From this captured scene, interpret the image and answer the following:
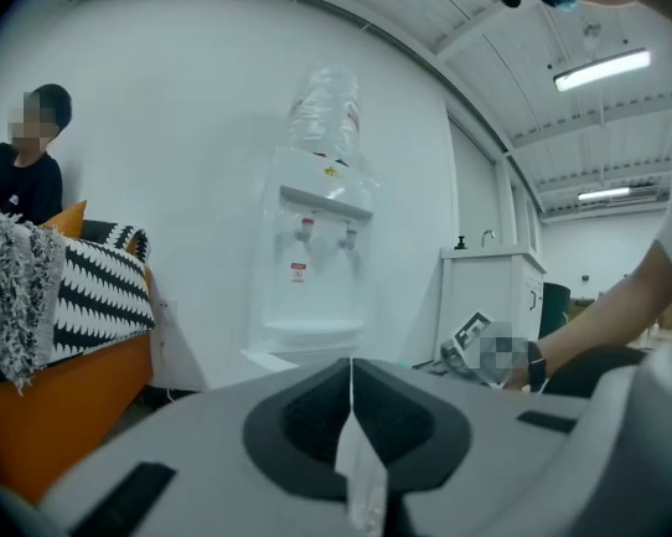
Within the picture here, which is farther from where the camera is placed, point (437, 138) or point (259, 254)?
point (437, 138)

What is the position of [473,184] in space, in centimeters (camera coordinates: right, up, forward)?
(149.2, 94.2, 164.4)

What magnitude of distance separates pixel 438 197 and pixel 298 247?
108.7 cm

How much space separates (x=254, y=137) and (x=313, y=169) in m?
0.474

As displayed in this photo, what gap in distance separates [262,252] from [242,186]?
42.5cm

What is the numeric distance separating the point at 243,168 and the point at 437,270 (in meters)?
1.116

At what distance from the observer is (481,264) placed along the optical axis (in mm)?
834

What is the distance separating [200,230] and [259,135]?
0.440m

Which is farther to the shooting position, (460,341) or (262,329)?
(262,329)

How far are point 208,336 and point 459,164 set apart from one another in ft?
7.722

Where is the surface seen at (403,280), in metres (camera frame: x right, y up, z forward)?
(0.343, -0.064, 0.910)

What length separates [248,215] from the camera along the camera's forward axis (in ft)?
2.093

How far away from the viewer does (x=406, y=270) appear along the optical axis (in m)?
0.922

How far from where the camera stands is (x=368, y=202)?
469 millimetres

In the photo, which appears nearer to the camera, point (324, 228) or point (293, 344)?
point (293, 344)

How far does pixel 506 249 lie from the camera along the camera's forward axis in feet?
2.289

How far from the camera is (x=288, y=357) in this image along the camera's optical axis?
38.2 cm

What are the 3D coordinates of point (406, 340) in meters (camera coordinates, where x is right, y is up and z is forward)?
(0.365, -0.383, 0.908)

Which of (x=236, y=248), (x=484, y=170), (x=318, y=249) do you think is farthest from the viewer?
(x=484, y=170)

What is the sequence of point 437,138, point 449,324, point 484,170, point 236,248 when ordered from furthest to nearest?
point 484,170
point 437,138
point 449,324
point 236,248

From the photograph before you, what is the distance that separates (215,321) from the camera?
1.911 ft

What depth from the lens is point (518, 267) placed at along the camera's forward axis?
2.122 ft

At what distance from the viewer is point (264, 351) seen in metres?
0.351
